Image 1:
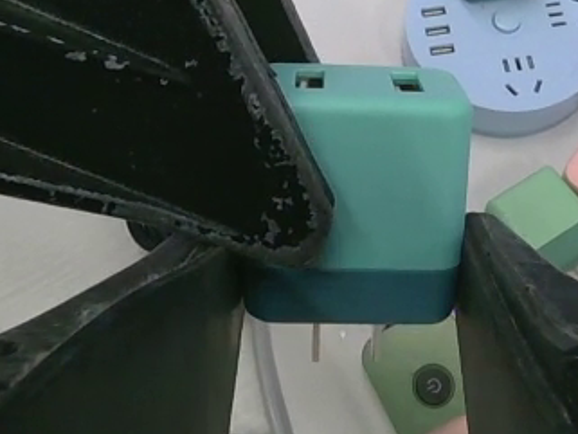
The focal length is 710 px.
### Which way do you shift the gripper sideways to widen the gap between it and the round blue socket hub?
left

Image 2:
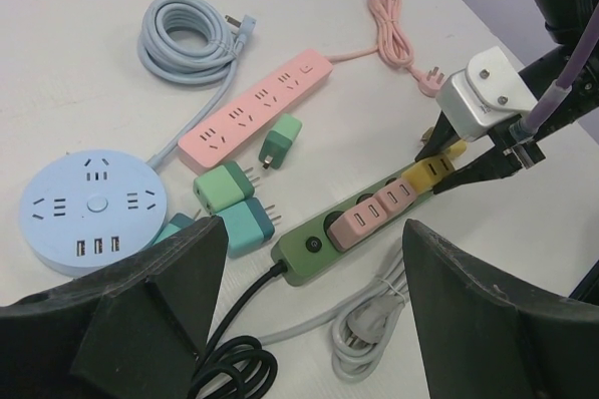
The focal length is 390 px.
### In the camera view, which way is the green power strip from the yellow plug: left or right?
left

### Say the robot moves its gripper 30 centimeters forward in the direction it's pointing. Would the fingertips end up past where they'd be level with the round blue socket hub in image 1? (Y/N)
Y

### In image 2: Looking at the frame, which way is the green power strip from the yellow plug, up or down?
down

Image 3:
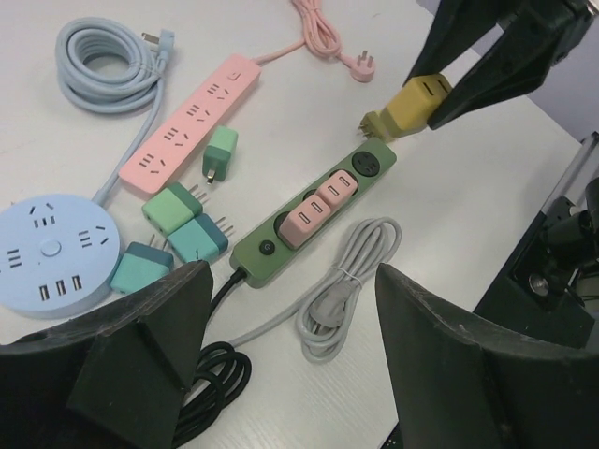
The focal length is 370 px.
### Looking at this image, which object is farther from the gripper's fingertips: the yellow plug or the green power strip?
the green power strip

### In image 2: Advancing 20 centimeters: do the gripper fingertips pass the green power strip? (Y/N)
Y

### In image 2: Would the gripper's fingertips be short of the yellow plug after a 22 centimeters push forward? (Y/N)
N

